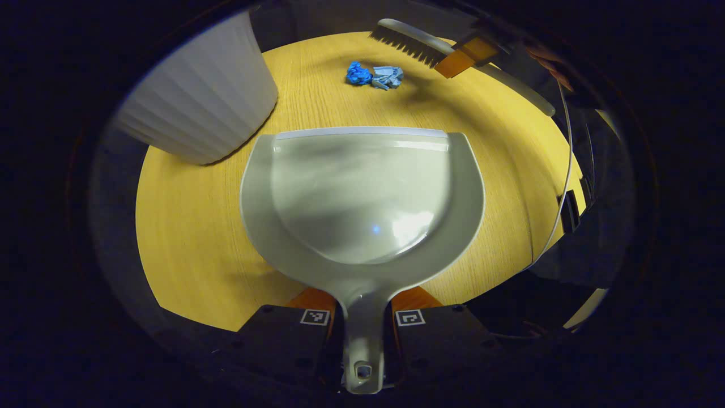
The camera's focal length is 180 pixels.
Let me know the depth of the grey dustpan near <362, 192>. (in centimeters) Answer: 13.9 cm
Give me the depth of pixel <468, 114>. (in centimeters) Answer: 16.5 cm
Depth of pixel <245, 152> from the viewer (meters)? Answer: 0.161 m
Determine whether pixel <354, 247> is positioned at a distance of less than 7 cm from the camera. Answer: no
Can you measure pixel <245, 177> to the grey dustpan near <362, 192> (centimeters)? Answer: 9.3 cm
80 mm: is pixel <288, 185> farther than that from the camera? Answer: yes
